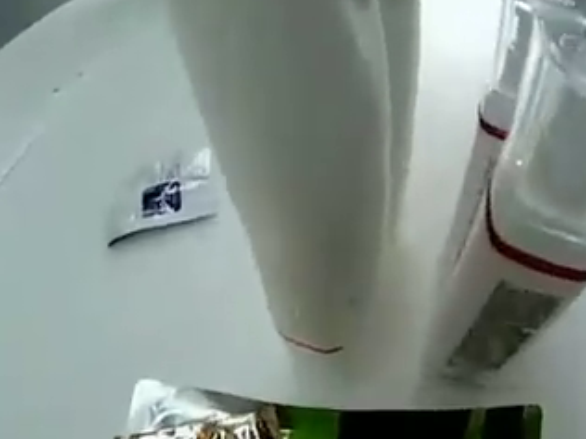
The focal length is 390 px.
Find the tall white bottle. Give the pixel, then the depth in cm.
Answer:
[275, 91], 5.1 cm

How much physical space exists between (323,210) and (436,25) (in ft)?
1.24

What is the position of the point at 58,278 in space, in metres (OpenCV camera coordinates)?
(-0.127, 0.028, 0.184)

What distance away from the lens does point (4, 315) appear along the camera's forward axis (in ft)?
0.56

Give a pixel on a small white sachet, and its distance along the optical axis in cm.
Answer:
(164, 197), 21.1 cm

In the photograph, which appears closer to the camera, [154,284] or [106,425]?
[106,425]

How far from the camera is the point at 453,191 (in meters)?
0.19

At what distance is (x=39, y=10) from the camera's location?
214.7cm

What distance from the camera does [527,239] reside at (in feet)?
0.22

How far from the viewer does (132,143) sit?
25.6cm

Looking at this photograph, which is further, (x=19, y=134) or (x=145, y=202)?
(x=19, y=134)

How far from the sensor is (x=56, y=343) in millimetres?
157

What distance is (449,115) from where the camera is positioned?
239mm

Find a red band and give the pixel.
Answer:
[540,262]

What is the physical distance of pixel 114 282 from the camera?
17.7cm

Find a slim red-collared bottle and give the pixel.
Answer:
(397, 17)

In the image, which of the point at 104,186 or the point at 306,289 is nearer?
the point at 306,289

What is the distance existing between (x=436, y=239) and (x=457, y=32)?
282 mm

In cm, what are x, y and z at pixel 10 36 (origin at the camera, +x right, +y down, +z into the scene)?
(-213.1, -159.7, 225.0)

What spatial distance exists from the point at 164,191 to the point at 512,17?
19.0cm

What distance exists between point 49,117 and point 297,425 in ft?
1.18
